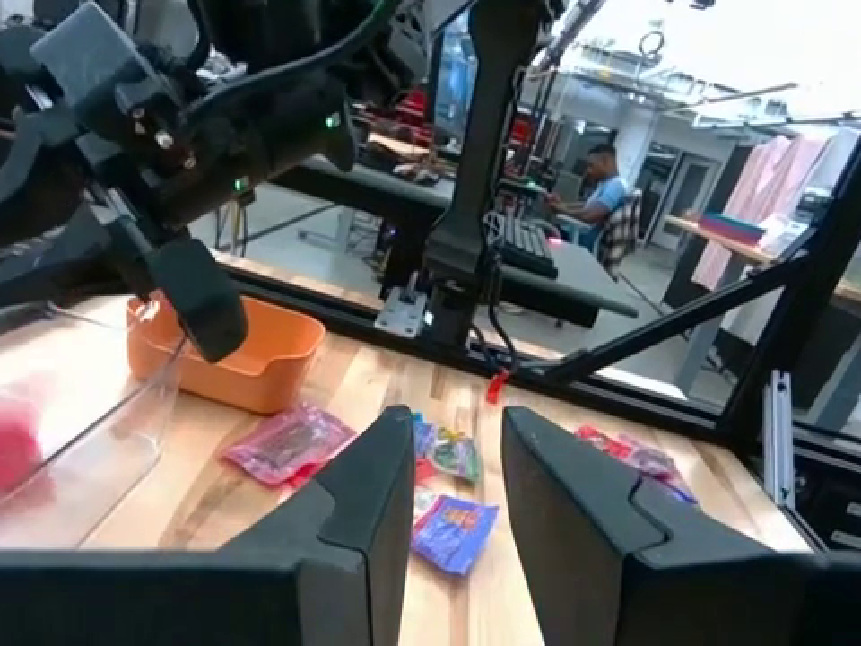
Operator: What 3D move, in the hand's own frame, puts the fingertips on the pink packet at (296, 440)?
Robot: Left by 96 mm; down by 177 mm; forward by 293 mm.
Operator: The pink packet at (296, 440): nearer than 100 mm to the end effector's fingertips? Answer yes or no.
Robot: No.
